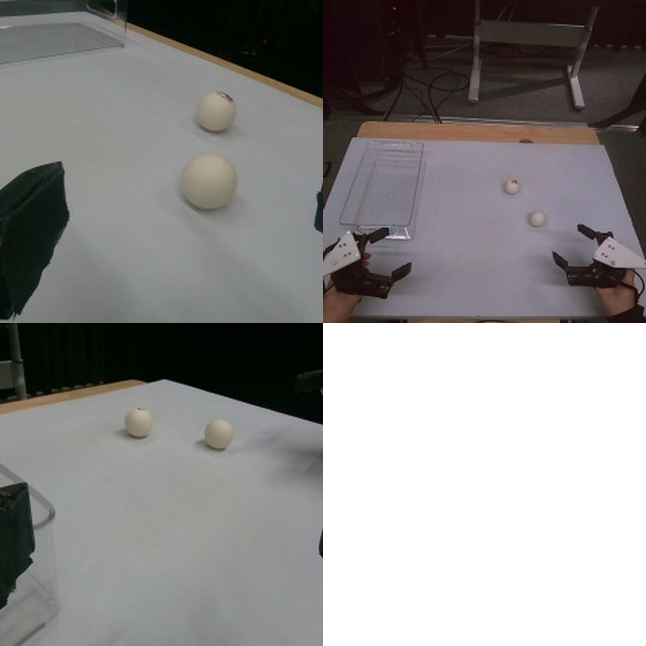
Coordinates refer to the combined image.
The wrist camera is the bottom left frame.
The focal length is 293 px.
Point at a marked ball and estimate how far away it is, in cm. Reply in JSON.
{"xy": [137, 423], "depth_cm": 40.3}
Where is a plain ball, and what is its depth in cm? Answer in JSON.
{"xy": [218, 435], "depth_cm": 39.7}
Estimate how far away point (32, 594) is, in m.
0.157
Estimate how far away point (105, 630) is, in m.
0.181
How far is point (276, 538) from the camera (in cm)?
27.0
